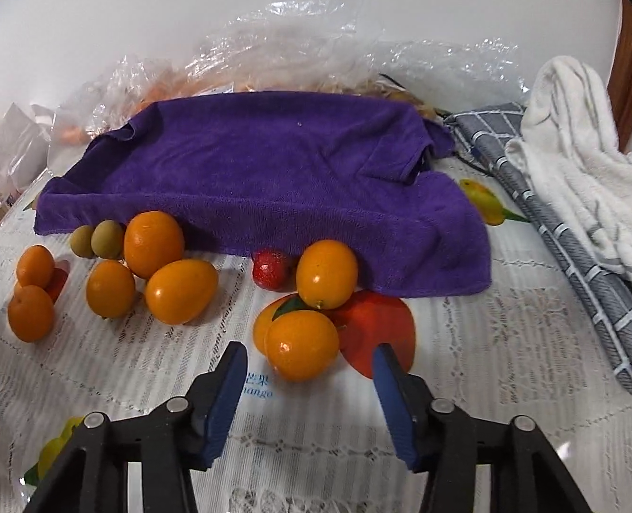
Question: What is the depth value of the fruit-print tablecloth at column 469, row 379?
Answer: 4.8 in

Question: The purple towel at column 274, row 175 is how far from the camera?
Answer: 8.9 in

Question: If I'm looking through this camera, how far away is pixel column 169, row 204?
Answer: 6.3 in

